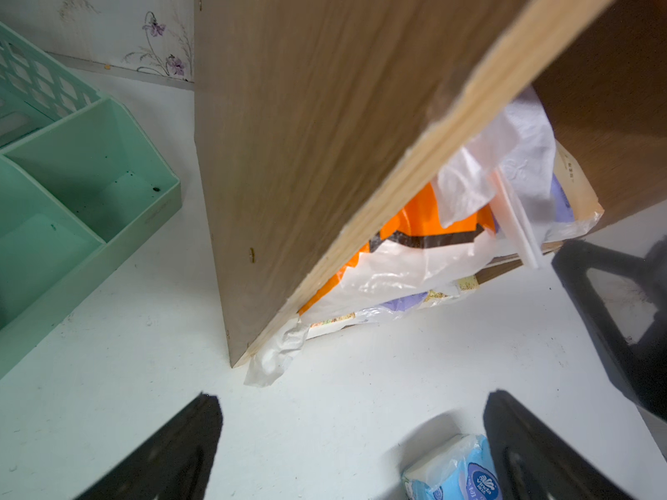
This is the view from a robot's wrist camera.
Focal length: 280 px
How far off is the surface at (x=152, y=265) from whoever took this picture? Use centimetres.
approximately 28.7 cm
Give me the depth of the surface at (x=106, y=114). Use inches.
approximately 9.8 in
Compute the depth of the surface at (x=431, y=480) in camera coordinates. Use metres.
approximately 0.267 m
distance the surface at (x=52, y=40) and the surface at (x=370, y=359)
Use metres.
approximately 0.506 m
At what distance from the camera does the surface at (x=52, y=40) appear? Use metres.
approximately 0.346 m
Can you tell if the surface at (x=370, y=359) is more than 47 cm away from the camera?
no
